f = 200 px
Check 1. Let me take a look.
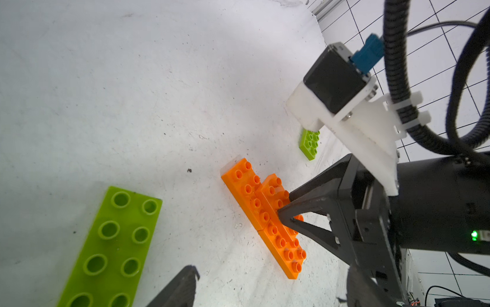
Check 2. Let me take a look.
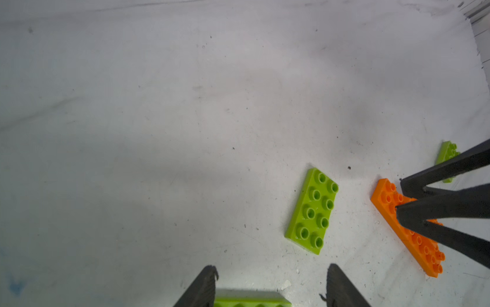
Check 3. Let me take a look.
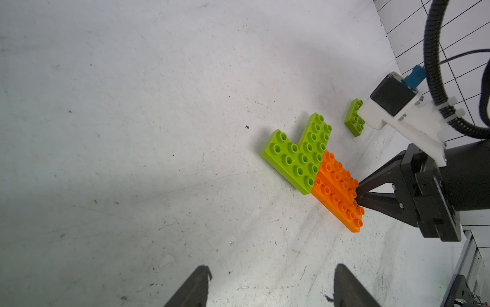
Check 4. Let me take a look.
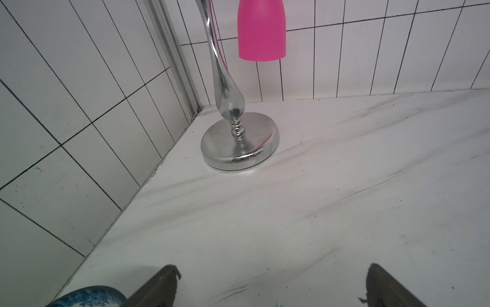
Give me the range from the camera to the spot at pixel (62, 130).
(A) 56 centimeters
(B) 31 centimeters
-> B
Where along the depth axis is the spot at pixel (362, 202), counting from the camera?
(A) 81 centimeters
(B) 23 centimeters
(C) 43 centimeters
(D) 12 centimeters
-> B
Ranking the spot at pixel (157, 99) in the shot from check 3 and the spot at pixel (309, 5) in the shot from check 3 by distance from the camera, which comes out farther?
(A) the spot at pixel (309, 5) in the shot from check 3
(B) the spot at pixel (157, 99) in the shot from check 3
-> A
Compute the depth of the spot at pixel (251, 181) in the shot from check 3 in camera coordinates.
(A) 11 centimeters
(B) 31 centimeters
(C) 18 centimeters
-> C
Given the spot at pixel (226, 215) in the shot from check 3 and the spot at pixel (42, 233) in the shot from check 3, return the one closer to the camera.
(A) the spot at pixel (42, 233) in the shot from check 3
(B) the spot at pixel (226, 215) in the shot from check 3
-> A
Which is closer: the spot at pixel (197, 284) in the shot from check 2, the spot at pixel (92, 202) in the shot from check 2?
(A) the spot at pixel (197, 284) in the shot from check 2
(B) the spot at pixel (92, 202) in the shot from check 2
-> A
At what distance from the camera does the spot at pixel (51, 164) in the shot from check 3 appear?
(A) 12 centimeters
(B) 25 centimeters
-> A
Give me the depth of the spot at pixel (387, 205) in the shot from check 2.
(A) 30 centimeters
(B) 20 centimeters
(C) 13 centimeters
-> B
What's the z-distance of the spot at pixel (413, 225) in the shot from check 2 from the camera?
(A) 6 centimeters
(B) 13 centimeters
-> B
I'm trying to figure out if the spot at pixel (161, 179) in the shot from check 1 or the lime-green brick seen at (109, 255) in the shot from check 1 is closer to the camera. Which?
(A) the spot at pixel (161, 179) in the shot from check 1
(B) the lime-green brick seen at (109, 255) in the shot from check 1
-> B
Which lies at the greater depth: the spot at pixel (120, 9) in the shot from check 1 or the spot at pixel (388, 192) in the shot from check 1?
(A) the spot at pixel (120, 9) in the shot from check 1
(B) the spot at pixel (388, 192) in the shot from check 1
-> A
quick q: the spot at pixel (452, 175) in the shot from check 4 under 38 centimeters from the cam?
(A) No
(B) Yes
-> B
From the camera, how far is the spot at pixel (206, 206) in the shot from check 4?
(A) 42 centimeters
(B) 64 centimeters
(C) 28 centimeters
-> C
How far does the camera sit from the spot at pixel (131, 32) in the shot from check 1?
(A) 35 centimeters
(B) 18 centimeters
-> B
